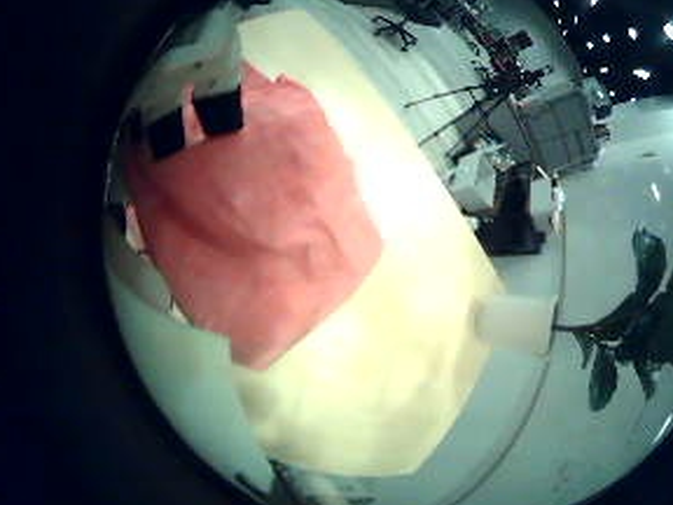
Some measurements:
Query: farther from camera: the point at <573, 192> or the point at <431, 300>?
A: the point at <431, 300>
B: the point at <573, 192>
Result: B: the point at <573, 192>
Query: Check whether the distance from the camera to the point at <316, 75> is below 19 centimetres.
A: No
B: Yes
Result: A: No
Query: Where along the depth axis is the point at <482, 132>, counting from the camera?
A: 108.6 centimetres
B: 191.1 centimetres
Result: A: 108.6 centimetres
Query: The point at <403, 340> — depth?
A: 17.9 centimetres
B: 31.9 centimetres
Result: B: 31.9 centimetres
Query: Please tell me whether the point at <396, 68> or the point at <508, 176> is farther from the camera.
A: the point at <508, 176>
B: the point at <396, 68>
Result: B: the point at <396, 68>
